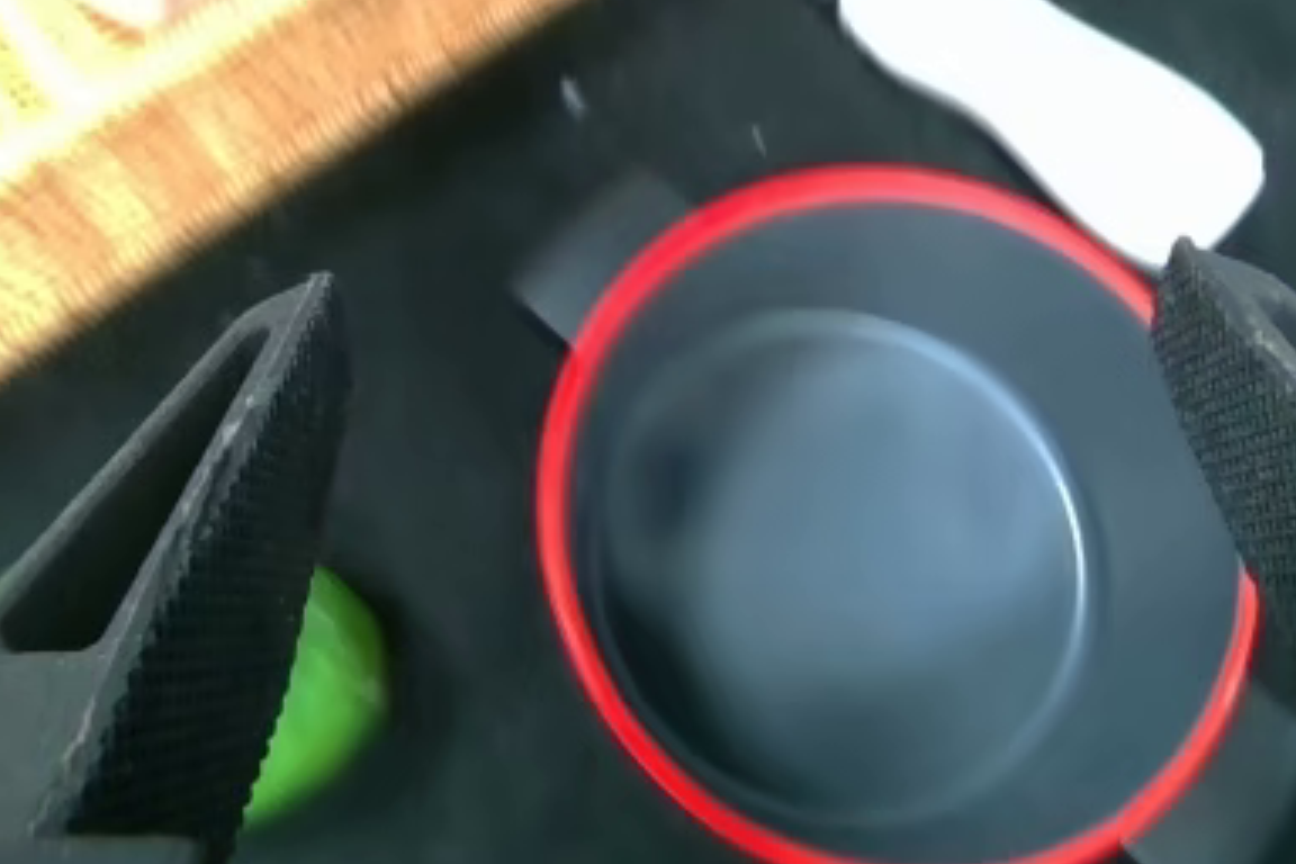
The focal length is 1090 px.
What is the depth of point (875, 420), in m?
0.295
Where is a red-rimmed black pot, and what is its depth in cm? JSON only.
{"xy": [899, 588], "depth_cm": 27.9}
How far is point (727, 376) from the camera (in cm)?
29.8
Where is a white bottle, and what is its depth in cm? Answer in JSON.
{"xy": [1132, 146], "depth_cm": 29.3}
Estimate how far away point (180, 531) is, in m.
0.082
